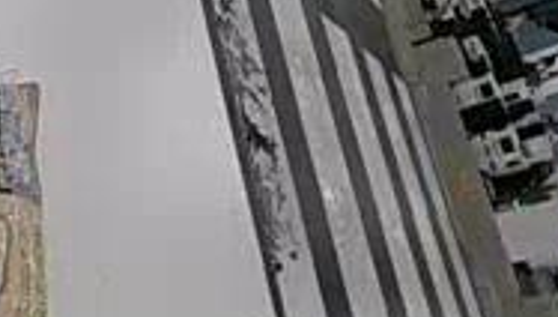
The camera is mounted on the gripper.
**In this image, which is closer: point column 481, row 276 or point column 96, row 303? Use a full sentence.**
Looking at point column 481, row 276 and point column 96, row 303, what sits nearer the lens is point column 96, row 303.

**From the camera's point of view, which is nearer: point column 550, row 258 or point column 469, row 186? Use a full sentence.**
Of point column 550, row 258 and point column 469, row 186, the shallower in depth is point column 469, row 186.

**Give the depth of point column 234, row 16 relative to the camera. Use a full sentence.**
The distance between the camera and point column 234, row 16 comes out to 2.85 meters.

